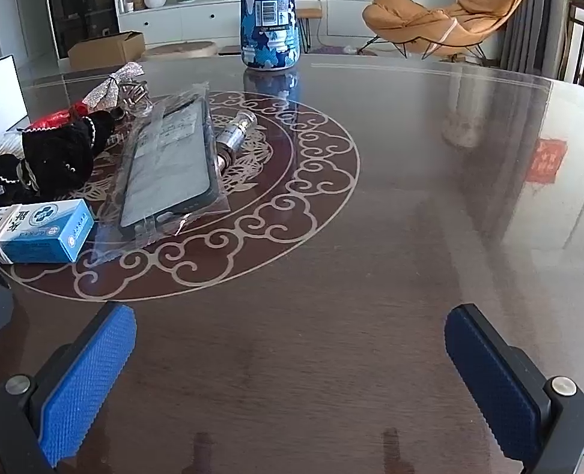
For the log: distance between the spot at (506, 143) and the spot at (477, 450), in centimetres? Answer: 29.6 centimetres
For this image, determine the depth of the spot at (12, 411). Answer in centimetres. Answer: 5.4 centimetres
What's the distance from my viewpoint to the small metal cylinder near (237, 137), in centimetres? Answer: 27.7 centimetres
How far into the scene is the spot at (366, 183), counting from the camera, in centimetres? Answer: 26.1 centimetres
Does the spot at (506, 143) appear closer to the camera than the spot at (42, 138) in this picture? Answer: nope
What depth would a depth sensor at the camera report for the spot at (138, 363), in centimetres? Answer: 15.5 centimetres
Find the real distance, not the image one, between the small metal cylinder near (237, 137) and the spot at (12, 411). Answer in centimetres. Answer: 25.2 centimetres
